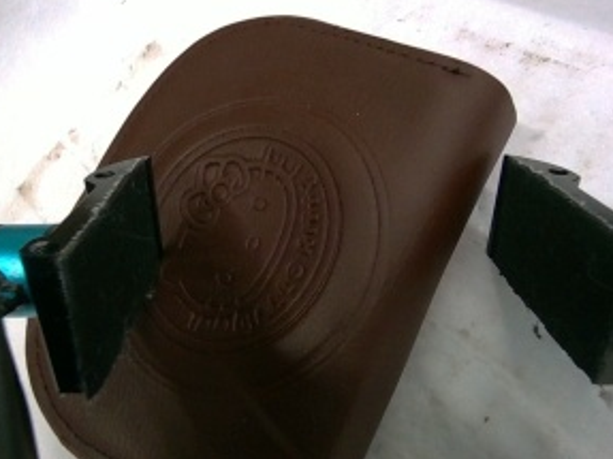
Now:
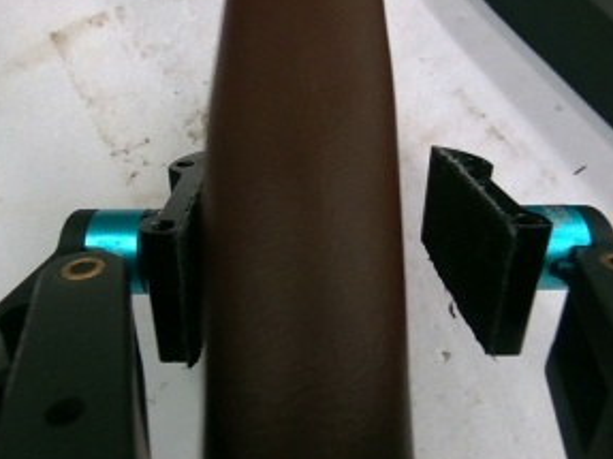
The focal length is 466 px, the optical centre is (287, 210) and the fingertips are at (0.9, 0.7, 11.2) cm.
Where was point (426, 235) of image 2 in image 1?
[494, 248]
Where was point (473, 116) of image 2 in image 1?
[494, 52]
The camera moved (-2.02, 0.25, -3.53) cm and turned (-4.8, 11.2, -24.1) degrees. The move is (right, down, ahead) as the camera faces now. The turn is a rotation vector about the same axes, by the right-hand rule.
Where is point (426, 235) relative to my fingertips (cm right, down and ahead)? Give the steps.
Match in image 1: (494, 248)
Lens distortion: small
With the camera's turn undone = (494, 248) rotated by (4.8, -11.2, 24.1) degrees = (371, 266)
Shift in x = 371 − 426 = -55 px
Pixels from centre = 371 − 287 = 84 px
Depth = (focal length × move right − pixels from centre × move ahead) ÷ shift = (466 × (-2.02) − 84 × (-3.53)) ÷ (-55) = (-941.32 − (-296.52)) ÷ (-55) = -644.8 ÷ (-55) = 11.7 cm
Right of the camera = (x − centre x) × depth ÷ focal length = (426 − 287) × 11.7 ÷ 466 = 3.5 cm
Down from the camera = (y − centre y) × depth ÷ focal length = (235 − 210) × 11.7 ÷ 466 = 0.6 cm
From the fingertips = (right, down, depth) − fingertips = (3.5, 0.6, 11.7) − (0.9, 0.7, 11.2) = (2.6, -0.1, 0.5) cm
Would closing now pinch that exact spot? maybe
